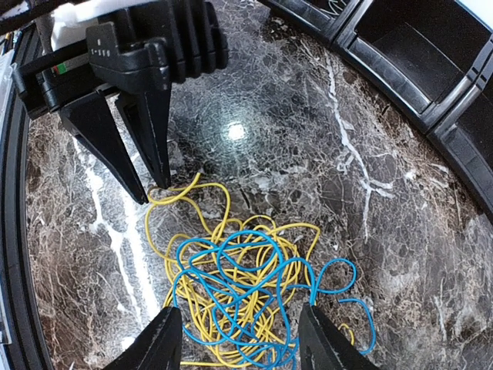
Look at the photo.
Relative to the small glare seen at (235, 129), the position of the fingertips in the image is lower.
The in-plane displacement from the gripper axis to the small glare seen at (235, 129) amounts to 0.5 centimeters left and 3.4 centimeters up.
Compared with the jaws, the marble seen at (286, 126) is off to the right.
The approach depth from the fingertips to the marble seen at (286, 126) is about 16.4 centimeters.
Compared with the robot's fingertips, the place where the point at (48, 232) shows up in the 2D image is higher.
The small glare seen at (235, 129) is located 16.8 centimeters from the end effector's fingertips.
